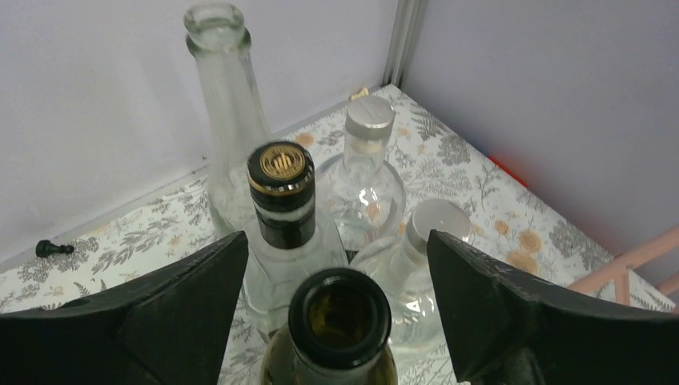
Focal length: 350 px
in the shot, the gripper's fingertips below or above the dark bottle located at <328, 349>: Above.
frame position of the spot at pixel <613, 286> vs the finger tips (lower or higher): Lower.
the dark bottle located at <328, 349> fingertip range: 2.4 inches.
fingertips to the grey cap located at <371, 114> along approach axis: 4.3 inches.
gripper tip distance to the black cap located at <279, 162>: 1.6 inches.
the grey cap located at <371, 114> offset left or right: 0.9 inches right.
